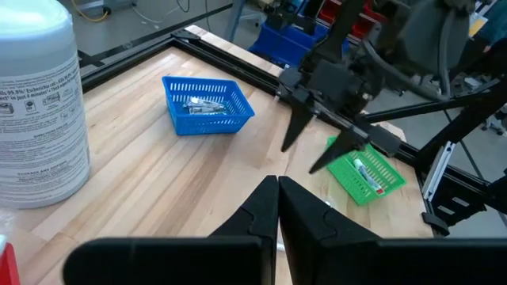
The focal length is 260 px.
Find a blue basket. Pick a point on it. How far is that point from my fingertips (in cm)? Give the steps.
Where the fingertips would meet: at (279, 189), depth ≈ 11.0 cm
Blue basket: at (220, 91), depth ≈ 54.6 cm
Ahead = object depth − fingertip depth = 54.6 − 11.0 = 43.6 cm
Right of the fingertips ≈ -8.5 cm
Down from the fingertips ≈ -13.3 cm
Straight-line distance = √(ahead² + right² + down²) = √(43.6² + (-8.5)² + (-13.3)²) = 46.4 cm
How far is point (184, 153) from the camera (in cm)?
43.7
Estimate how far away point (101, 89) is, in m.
0.471
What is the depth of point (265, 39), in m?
2.465
